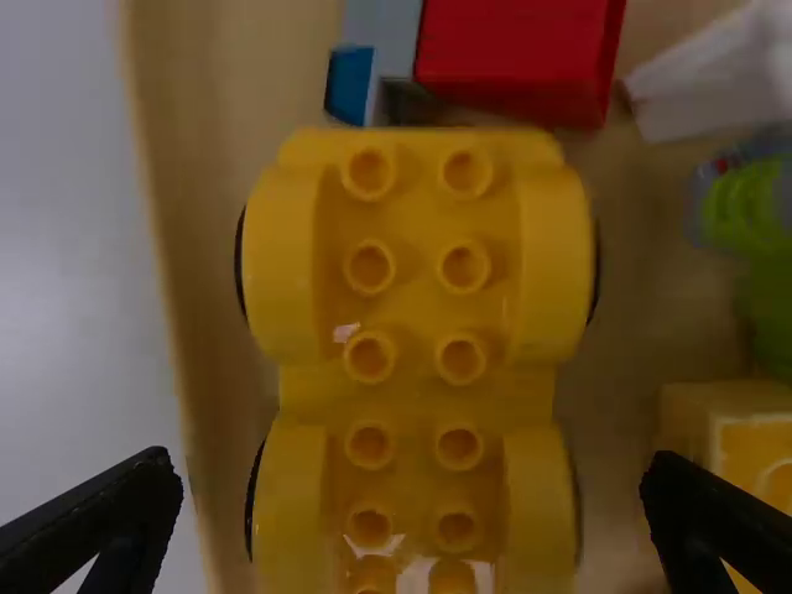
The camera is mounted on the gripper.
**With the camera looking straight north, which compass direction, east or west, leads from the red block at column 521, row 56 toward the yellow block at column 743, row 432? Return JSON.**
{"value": "east"}

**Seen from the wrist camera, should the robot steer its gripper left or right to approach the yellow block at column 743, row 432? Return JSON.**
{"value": "right"}

